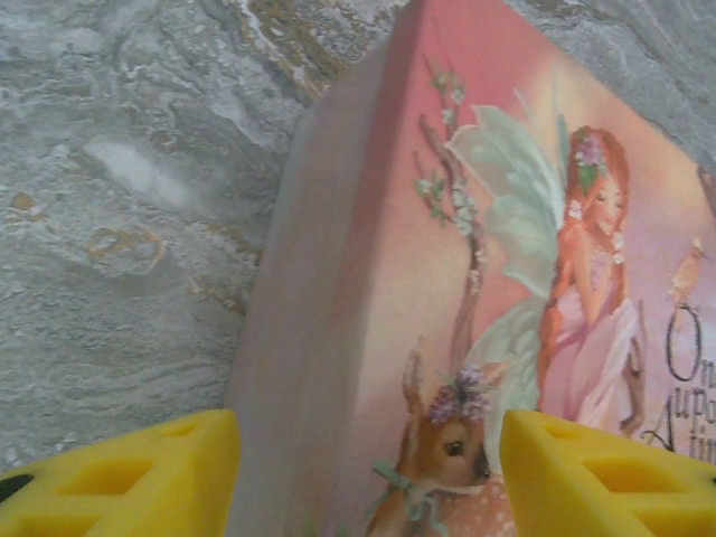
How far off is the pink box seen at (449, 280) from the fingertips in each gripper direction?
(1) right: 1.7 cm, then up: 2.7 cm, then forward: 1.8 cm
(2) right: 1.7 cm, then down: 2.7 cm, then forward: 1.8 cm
1
